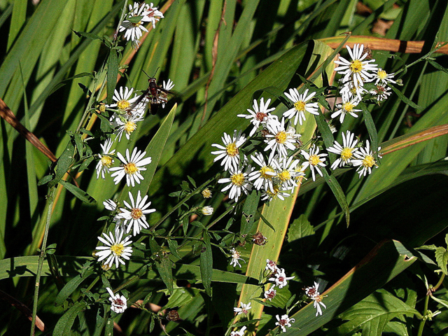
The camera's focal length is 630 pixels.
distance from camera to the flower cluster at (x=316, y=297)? 287 millimeters
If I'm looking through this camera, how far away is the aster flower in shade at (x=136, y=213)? 241 millimeters
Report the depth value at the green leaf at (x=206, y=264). 243 millimeters
